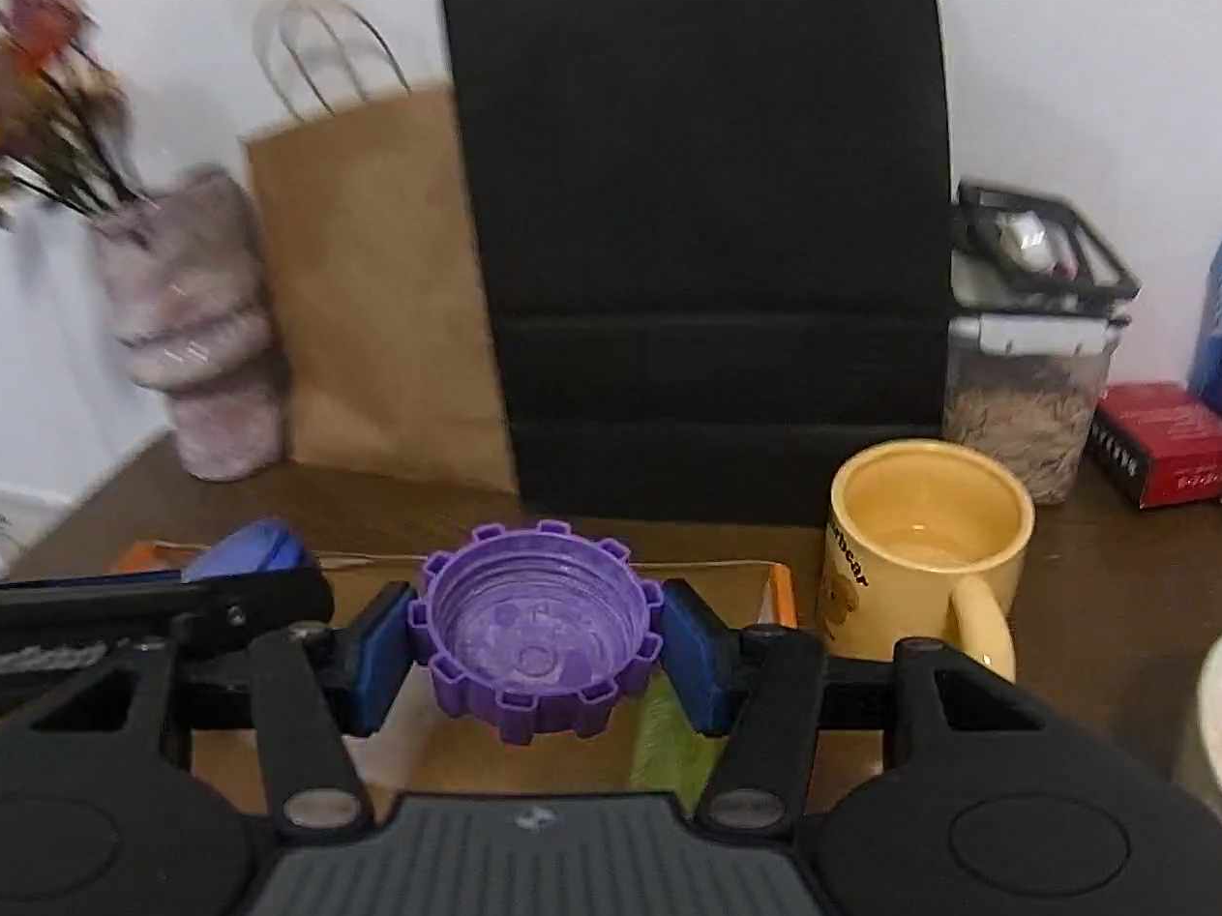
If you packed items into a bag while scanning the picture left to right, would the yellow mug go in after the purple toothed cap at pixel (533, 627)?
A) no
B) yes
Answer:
B
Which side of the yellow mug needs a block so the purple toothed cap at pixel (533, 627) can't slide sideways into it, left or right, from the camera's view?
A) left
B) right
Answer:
A
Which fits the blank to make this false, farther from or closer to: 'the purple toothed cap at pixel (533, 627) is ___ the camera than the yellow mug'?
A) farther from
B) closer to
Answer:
A
